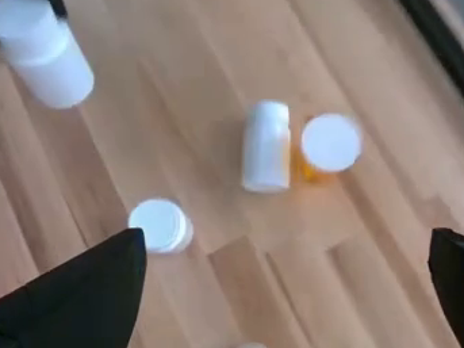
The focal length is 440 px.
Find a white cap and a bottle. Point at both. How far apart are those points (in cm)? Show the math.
White cap: at (330, 134), depth ≈ 33.1 cm
Bottle: at (267, 130), depth ≈ 36.0 cm
Offset in the image plane ≈ 4.7 cm
Depth offset = 36.0 − 33.1 = 2.9 cm
Total distance = √(offset in the image plane² + depth offset²) = √(4.7² + 2.9²) = 5.5 cm
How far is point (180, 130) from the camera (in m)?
0.399
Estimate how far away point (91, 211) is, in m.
0.382
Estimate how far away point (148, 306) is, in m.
0.365
